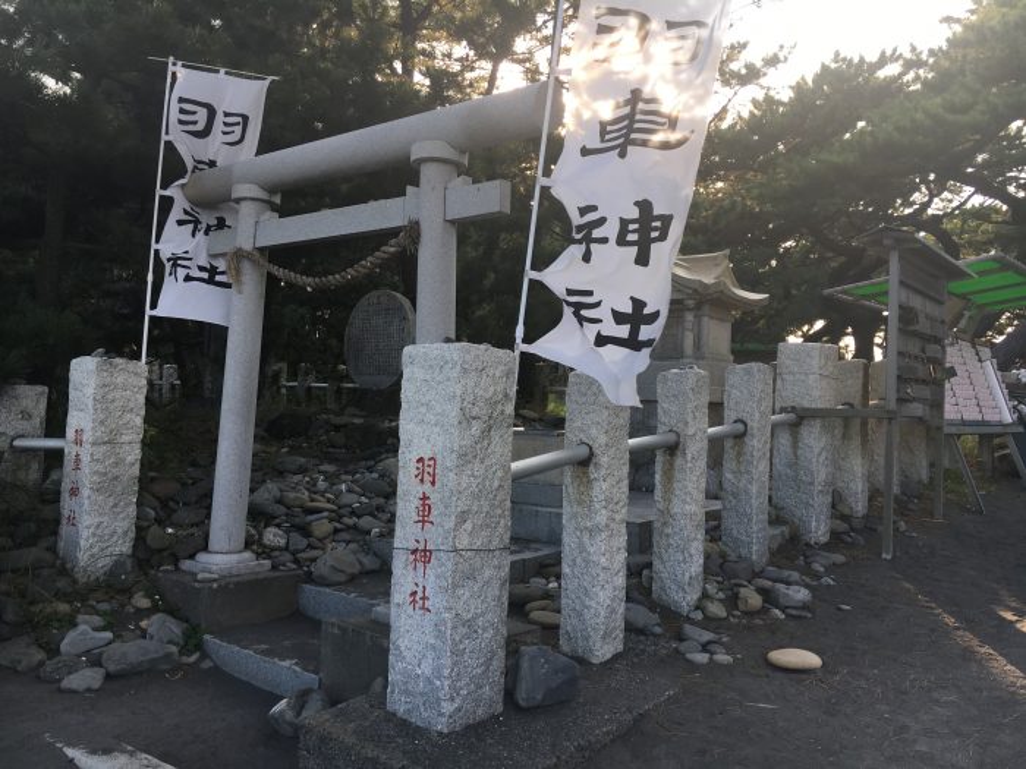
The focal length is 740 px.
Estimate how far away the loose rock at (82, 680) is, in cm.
415.4
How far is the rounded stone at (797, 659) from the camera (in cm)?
396.7
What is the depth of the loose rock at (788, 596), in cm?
480.1
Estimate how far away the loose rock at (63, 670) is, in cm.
428.3
